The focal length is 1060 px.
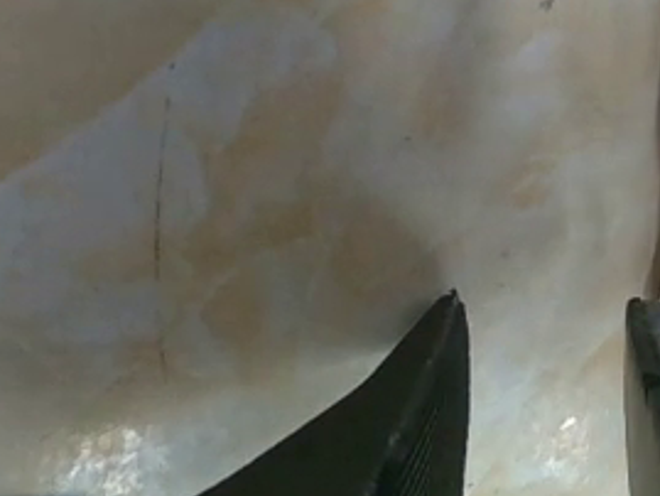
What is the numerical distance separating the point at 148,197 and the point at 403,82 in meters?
0.032

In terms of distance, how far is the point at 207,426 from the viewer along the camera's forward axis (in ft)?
0.448

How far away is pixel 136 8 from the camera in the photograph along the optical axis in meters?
0.103

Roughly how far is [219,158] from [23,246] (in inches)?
0.83

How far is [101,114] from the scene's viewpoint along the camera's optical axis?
0.107 m

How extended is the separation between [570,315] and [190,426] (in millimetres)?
65

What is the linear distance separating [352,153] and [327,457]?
45 millimetres

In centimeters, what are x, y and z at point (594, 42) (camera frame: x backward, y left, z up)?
(-14.0, -3.6, 2.8)

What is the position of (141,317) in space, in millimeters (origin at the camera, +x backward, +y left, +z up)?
(-123, 20, -7)

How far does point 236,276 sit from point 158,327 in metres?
0.010

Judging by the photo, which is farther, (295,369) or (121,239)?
(295,369)

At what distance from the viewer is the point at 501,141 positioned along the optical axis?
0.140m

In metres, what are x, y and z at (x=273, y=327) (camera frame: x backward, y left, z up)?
(-0.135, 0.006, -0.010)

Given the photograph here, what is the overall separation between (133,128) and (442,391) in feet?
0.142

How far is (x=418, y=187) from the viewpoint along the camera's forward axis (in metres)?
0.136

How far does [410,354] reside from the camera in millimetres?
122

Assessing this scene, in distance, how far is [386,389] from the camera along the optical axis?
0.361ft

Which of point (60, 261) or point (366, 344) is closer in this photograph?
point (60, 261)

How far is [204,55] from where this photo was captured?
0.110 m

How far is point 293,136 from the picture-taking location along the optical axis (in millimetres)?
121
